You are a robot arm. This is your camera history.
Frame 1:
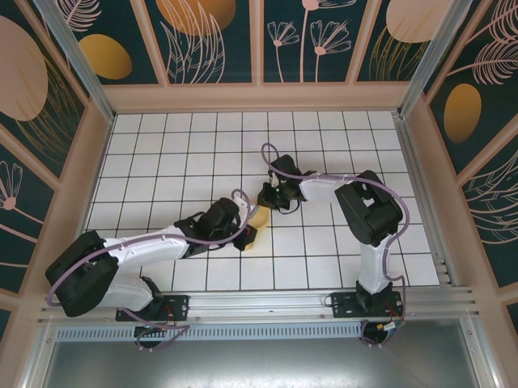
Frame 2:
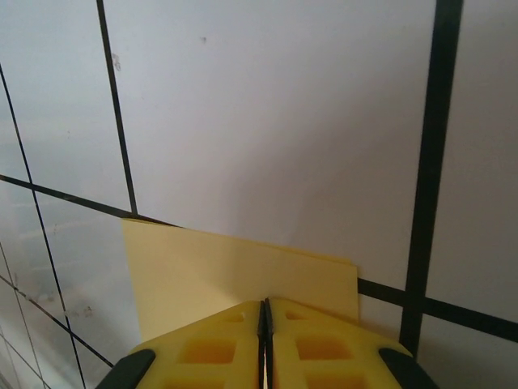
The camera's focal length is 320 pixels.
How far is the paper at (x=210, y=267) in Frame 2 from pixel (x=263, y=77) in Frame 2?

61 millimeters

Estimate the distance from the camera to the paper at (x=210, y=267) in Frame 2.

104 millimeters

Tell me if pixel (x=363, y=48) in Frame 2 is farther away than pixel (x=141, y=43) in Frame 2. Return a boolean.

False

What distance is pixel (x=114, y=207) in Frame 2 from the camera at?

131 millimeters

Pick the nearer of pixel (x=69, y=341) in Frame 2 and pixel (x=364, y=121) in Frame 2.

Pixel (x=364, y=121) in Frame 2

